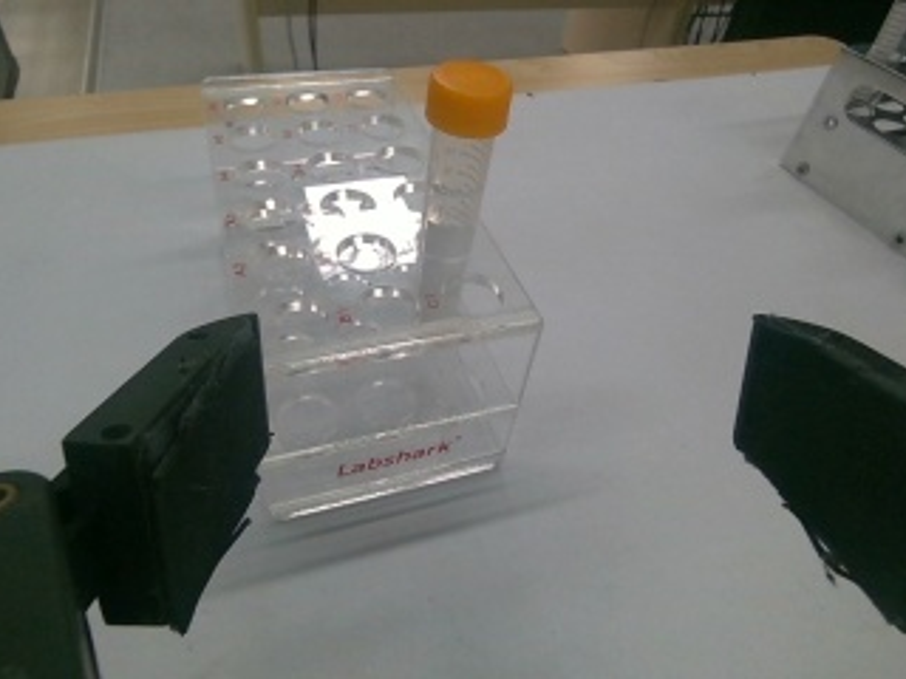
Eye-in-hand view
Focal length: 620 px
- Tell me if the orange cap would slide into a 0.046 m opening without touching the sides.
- yes
